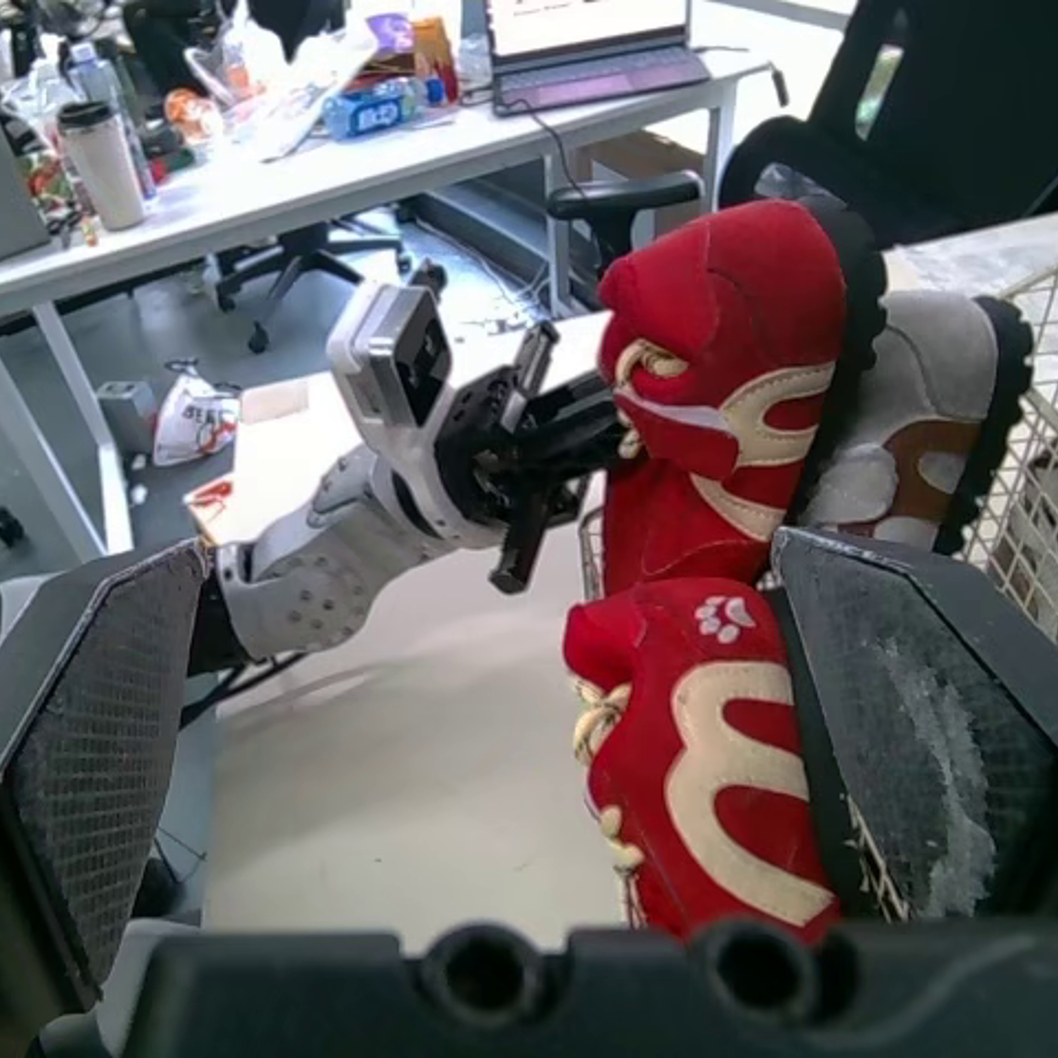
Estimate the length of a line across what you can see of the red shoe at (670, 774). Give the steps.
Actual size ≈ 5.8 cm
Edge pixels: (589, 792), (798, 748)
Size in pixels = √((798 - 589)² + (792 - 748)²) = 214 px
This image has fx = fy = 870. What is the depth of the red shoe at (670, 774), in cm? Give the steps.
Distance = focal length · actual size / size in pixels = 870 · 5.8 / 214 = 23.6 cm
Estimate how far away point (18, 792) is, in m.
0.062
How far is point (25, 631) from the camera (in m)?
0.074
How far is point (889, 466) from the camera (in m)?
0.254
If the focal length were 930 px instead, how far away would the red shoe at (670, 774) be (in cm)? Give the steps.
Distance = focal length · actual size / size in pixels = 930 · 5.8 / 214 = 25.2 cm
